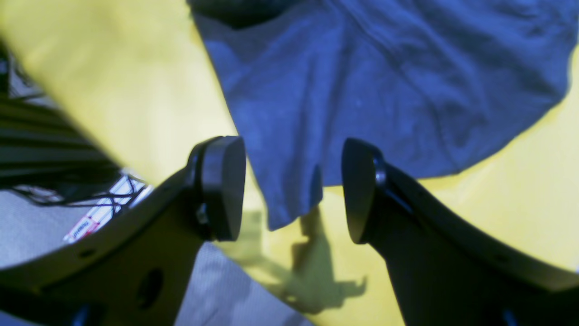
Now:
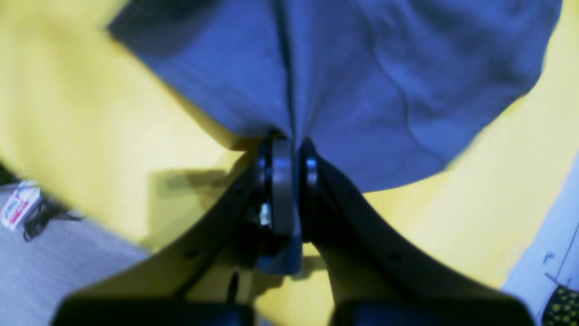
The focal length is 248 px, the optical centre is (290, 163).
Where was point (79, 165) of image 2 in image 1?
[169, 150]
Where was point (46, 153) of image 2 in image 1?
[149, 139]
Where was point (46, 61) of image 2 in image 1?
[158, 74]
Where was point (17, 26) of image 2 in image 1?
[143, 51]
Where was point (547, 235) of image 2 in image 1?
out of view
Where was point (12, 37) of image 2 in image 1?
[139, 58]
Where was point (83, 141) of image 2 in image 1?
[174, 132]
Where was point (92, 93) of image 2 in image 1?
[184, 97]
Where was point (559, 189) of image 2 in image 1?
out of view
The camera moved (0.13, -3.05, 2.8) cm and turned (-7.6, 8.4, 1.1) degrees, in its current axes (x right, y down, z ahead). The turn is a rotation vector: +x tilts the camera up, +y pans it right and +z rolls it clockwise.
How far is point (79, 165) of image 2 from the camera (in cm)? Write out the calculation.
Match in image 1: (169, 150)
Lens distortion: small
Without the rotation = (169, 150) rotated by (7.6, -8.4, -1.1) degrees = (117, 117)
Parallax in y = 117 − 165 = -48 px
Pixels from centre = 117 − 163 = -46 px
Depth = (focal length × move down − pixels from centre × move ahead) ÷ parallax = (248 × (-3.05) − (-46) × 2.8) ÷ (-48) = (-756.4 − (-128.8)) ÷ (-48) = -627.6 ÷ (-48) = 13.1 cm
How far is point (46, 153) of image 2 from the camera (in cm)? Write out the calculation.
Match in image 1: (149, 139)
Lens distortion: small
Without the rotation = (149, 139) rotated by (7.6, -8.4, -1.1) degrees = (91, 104)
Parallax in y = 104 − 153 = -49 px
Pixels from centre = 104 − 163 = -59 px
Depth = (focal length × move down − pixels from centre × move ahead) ÷ parallax = (248 × (-3.05) − (-59) × 2.8) ÷ (-49) = (-756.4 − (-165.2)) ÷ (-49) = -591.2 ÷ (-49) = 12.1 cm
